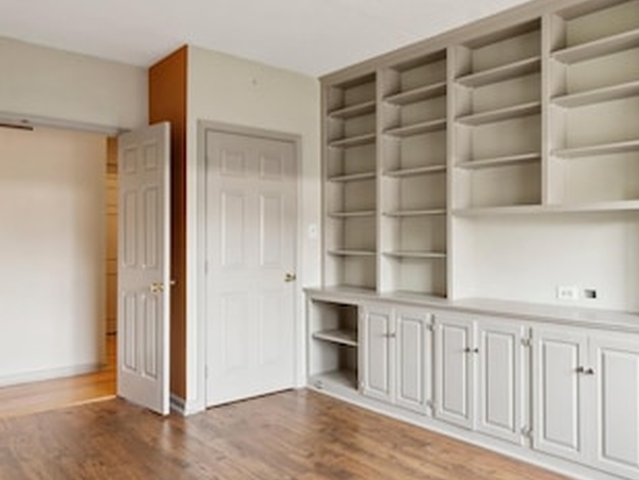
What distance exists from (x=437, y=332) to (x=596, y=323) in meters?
1.19

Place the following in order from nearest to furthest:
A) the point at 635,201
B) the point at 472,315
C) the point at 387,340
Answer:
the point at 635,201, the point at 472,315, the point at 387,340

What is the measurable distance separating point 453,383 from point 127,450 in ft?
6.85

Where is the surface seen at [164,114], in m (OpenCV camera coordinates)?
(-1.20, -1.00, 4.70)

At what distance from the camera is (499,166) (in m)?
3.87

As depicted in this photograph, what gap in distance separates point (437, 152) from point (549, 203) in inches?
51.0

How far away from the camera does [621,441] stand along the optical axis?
276cm

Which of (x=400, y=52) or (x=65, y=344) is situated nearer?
(x=400, y=52)

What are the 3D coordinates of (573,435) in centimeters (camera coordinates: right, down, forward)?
(141, 107, 298)

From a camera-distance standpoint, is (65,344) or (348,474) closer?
(348,474)

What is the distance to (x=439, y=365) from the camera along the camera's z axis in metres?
3.79

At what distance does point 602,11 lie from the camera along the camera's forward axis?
3204mm

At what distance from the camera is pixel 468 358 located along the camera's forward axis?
3.59 meters

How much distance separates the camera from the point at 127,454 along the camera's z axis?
367 cm

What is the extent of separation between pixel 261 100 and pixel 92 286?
2691mm

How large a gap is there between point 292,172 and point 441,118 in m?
1.42

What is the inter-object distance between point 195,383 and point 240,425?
0.55 meters

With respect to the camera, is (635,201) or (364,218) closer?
(635,201)

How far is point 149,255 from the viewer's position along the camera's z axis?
4.58 m

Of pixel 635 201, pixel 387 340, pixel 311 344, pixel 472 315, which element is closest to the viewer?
pixel 635 201

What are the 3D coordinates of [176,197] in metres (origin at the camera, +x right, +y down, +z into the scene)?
(-1.07, -0.34, 4.57)

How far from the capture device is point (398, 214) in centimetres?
441

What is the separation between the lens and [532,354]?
3185 mm
